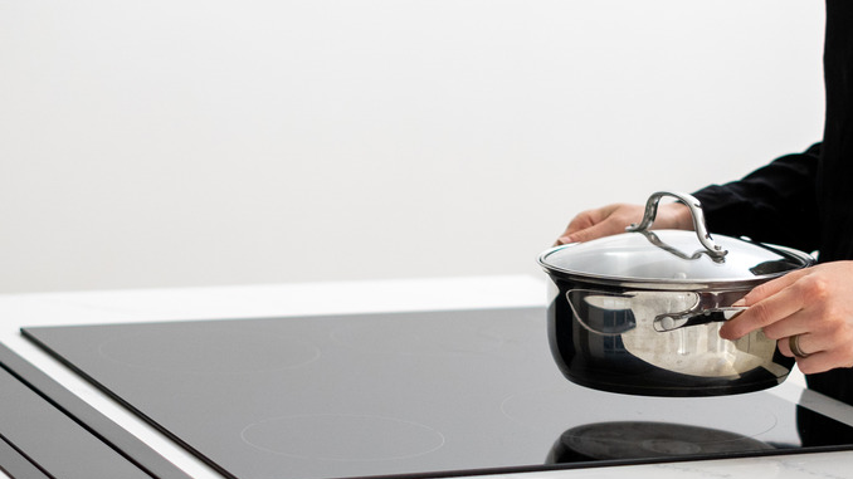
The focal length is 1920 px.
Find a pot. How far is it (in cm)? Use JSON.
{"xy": [662, 309], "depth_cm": 156.8}
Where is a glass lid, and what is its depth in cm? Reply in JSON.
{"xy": [672, 258], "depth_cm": 162.8}
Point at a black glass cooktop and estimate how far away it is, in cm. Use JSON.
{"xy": [406, 396], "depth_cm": 178.6}
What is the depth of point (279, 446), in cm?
160.2
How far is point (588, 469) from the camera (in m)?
1.59
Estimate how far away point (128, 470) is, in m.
1.53
